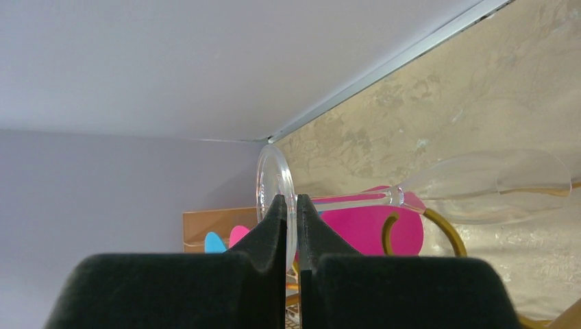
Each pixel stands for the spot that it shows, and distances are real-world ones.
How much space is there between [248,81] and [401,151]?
31.0cm

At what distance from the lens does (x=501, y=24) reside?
1.269ft

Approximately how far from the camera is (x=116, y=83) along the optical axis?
0.514m

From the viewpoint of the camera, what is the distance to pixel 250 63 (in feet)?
1.632

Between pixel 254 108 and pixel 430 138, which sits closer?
pixel 430 138

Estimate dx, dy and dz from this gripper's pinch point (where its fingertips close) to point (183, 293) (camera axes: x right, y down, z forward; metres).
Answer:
(-0.010, -0.002, -0.118)

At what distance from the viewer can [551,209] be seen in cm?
34.3

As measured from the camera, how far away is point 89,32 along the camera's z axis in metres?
0.381

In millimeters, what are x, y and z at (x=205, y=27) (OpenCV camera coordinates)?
(-121, -188, 392)

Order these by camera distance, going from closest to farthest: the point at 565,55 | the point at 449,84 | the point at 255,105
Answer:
the point at 565,55, the point at 449,84, the point at 255,105

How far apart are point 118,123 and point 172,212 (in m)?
0.272

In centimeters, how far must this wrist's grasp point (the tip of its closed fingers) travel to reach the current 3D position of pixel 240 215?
73.5

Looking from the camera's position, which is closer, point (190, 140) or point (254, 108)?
point (254, 108)

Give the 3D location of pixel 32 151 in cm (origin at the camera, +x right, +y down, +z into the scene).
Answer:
(-62.1, -4.3, 69.2)

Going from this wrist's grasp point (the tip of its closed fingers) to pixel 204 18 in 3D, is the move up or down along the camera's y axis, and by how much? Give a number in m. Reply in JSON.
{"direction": "up", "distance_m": 0.206}

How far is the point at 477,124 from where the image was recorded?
414mm

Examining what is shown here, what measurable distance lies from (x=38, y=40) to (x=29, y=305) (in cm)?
57.9

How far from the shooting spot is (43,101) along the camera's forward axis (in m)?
0.553

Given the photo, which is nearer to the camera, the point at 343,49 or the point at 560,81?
the point at 560,81

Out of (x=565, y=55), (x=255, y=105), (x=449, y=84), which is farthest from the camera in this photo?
(x=255, y=105)

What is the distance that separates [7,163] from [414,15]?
2.893ft

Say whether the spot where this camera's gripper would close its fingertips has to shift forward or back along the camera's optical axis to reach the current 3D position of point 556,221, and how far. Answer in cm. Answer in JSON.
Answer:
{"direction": "forward", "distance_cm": 19.0}

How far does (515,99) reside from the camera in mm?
374

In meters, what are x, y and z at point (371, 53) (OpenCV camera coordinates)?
(0.131, -0.202, 0.514)

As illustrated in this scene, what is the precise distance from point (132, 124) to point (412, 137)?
63.2cm

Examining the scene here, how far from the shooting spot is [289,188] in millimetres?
145

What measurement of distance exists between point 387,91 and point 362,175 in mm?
170
